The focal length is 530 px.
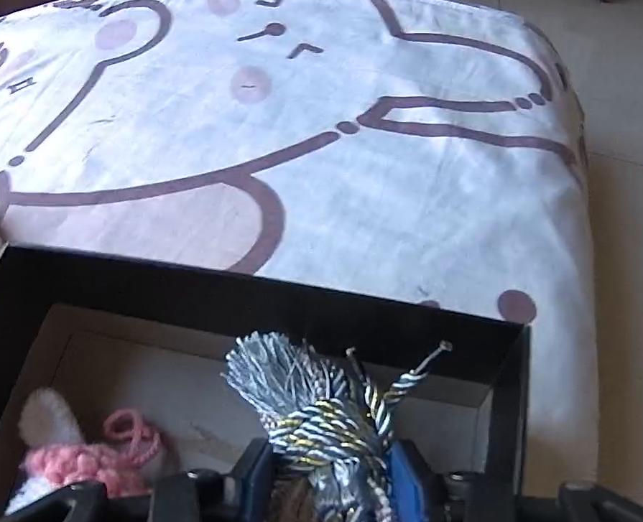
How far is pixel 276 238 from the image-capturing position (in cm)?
27.0

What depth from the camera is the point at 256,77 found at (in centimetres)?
36.1

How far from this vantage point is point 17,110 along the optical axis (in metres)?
0.376

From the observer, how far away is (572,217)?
0.279 metres

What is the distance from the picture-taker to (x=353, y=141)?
311 mm

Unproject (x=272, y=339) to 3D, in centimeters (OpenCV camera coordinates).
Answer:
(-1.7, 2.7, 18.0)

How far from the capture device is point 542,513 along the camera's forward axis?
3.10 inches

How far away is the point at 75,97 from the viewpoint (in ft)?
1.226

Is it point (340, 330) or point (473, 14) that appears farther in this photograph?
point (473, 14)

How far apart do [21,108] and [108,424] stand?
304 millimetres

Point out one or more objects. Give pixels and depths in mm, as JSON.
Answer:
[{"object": "blue-grey tassel ornament", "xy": [317, 404], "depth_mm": 149}]

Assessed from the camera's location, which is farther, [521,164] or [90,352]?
[521,164]

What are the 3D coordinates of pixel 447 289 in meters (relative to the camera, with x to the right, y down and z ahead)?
(0.059, 0.013, 0.247)

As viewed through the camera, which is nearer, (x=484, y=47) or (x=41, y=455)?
(x=41, y=455)

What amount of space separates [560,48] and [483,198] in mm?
572

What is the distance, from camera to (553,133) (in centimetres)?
31.8

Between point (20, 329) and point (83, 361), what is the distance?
0.038m

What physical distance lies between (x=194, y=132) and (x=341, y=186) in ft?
0.354
